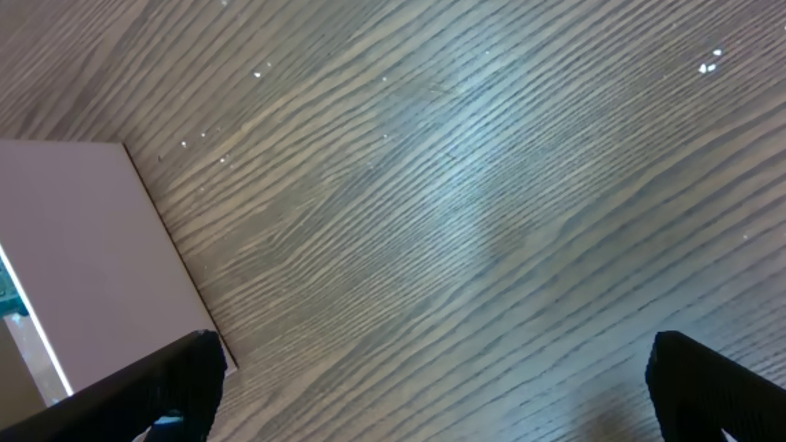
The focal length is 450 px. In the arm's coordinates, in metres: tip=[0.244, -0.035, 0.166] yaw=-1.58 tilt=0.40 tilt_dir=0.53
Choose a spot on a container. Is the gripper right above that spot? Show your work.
Container: at (76, 249)
Where the gripper would land: (494, 227)
Error right in the image: about -0.233 m
Error up in the image: about -0.012 m
Image right, in the arm's axes = (cos(yaw), sin(yaw)) = (cos(-1.58), sin(-1.58)) = (-0.009, -1.000)
Image up, in the arm's axes = (-sin(yaw), cos(yaw)) = (1.000, -0.009)
Move = error right * image right + error up * image up = -0.233 * (-0.009, -1.000) + (-0.012) * (1.000, -0.009) = (-0.010, 0.233) m
New position = tip + move = (0.244, -0.035) + (-0.010, 0.233) = (0.234, 0.198) m
Length of the move = sqrt((-0.010)^2 + 0.233^2) = 0.233 m
Lined up (within 0.02 m)? 0.233 >= 0.02, so no
